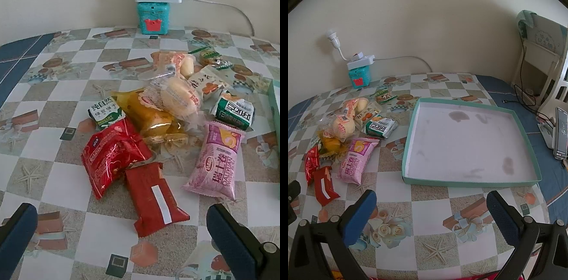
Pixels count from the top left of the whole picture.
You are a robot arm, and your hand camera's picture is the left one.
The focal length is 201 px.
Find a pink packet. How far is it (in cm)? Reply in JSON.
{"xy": [217, 163], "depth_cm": 20.8}
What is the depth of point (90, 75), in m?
0.383
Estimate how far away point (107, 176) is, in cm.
22.9
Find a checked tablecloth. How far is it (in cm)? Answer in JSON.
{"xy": [42, 158], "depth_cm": 28.3}
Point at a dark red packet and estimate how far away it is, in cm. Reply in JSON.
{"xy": [154, 201], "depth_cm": 20.4}
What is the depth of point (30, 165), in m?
0.278
